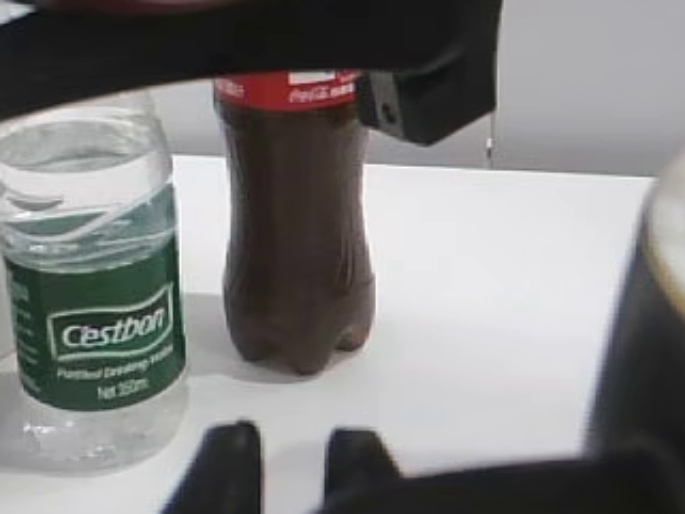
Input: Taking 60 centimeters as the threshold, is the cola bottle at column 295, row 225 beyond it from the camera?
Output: no
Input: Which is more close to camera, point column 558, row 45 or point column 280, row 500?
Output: point column 280, row 500
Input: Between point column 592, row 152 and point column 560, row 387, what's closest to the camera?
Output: point column 560, row 387
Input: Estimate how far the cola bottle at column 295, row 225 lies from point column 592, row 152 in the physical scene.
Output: 29.2 centimeters
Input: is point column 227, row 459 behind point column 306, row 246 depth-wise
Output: no
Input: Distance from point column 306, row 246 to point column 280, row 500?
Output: 9.8 centimeters
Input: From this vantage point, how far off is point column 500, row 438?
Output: 38.5 centimeters
